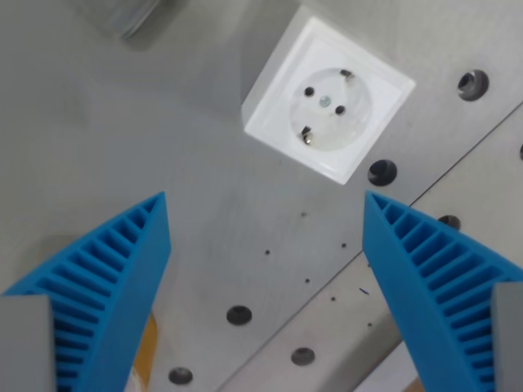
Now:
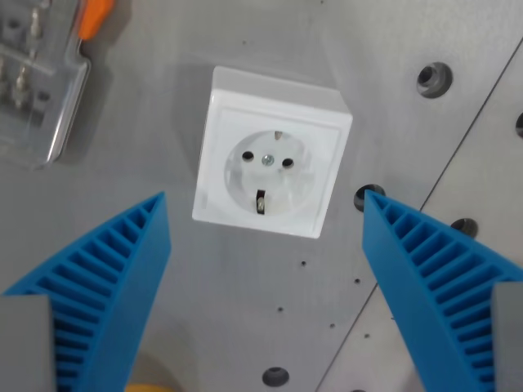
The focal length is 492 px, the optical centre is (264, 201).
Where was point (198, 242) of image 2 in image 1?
[220, 164]
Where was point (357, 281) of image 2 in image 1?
[344, 245]
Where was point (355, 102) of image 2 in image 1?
hidden
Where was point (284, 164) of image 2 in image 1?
[337, 110]
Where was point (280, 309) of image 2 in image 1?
[268, 251]
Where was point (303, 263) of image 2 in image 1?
[303, 214]
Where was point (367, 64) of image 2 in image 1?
[425, 51]
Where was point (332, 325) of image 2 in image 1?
[307, 280]
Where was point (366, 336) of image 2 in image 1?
[333, 298]
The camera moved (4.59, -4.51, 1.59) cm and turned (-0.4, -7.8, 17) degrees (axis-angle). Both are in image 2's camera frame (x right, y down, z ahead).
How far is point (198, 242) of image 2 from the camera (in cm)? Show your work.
Match in image 1: (220, 164)
Lens distortion: small
Without the rotation = (220, 164) rotated by (0.4, 7.8, -17) degrees = (277, 165)
Disparity in x = 277 - 198 = 79 px
Pixels from centre = 277 - 264 = 13 px
Depth = (focal length × move right - pixels from centre × move ahead) / disparity = (492 × 4.59 - 13 × 1.59) / 79 = (2258.28 - 20.67) / 79 = 2237.61 / 79 = 28.3 cm
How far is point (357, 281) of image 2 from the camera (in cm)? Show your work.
Match in image 1: (344, 245)
Lens distortion: small
Without the rotation = (344, 245) rotated by (0.4, 7.8, -17) degrees = (423, 207)
Disparity in y = 207 - 281 = -74 px
Pixels from centre = 207 - 201 = 6 px
Depth = (focal length × move down - pixels from centre × move ahead) / disparity = (492 × (-4.51) - 6 × 1.59) / (-74) = (-2218.92 - 9.54) / (-74) = -2228.46 / (-74) = 30.1 cm
